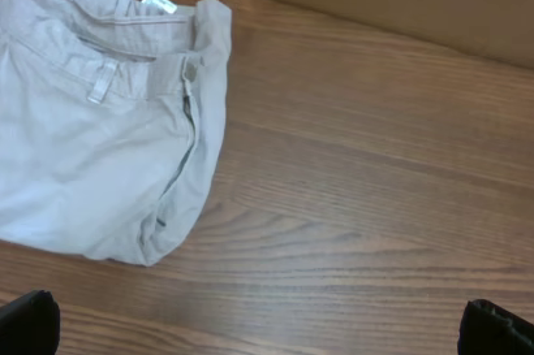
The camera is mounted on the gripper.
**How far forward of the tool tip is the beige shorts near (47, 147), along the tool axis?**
About 266 mm, forward only.

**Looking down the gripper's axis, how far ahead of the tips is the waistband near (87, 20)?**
The waistband near (87, 20) is 354 mm ahead.

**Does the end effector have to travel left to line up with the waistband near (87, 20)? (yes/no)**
yes

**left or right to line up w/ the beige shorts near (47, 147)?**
Left, as far as I can tell.

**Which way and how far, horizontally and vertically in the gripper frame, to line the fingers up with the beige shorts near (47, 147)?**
Go 187 mm left and 75 mm down.

